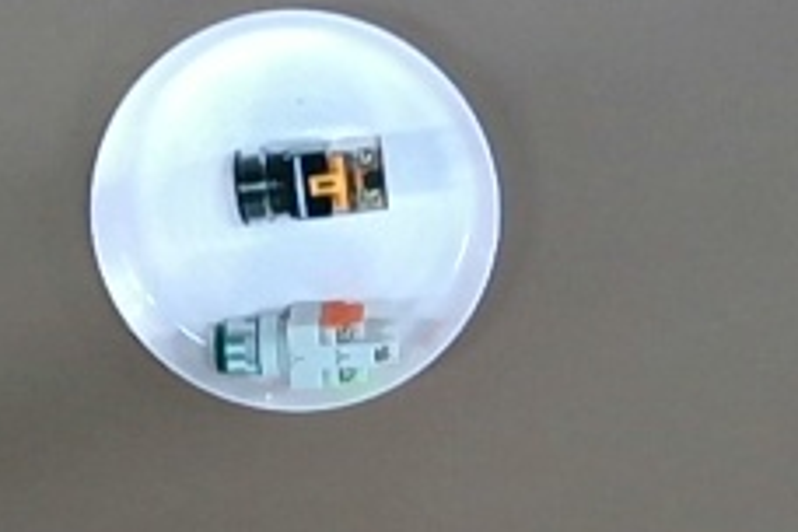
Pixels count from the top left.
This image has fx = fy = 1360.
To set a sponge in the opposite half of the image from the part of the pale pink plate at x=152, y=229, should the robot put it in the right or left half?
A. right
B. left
A
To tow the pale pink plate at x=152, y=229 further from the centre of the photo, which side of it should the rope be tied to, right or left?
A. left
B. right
A
